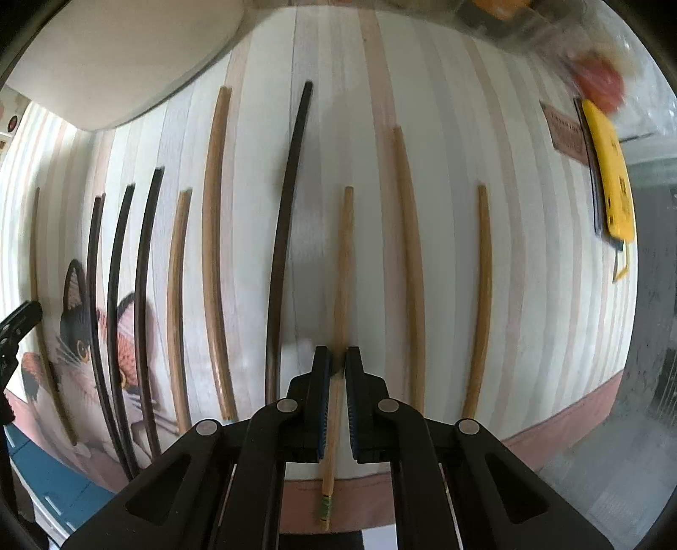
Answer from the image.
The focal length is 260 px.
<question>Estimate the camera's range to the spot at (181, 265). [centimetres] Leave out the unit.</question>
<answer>10.2</answer>
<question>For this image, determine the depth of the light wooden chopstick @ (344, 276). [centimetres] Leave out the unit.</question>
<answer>11.2</answer>
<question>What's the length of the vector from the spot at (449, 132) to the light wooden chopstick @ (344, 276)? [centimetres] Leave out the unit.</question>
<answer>8.8</answer>
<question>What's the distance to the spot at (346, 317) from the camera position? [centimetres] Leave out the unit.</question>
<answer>11.3</answer>
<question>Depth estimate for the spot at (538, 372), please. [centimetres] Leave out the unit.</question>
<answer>12.0</answer>
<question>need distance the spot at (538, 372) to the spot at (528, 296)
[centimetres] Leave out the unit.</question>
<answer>5.2</answer>
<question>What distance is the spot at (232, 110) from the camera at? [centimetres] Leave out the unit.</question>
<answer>10.2</answer>
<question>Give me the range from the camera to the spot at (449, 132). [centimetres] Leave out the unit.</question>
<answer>10.4</answer>
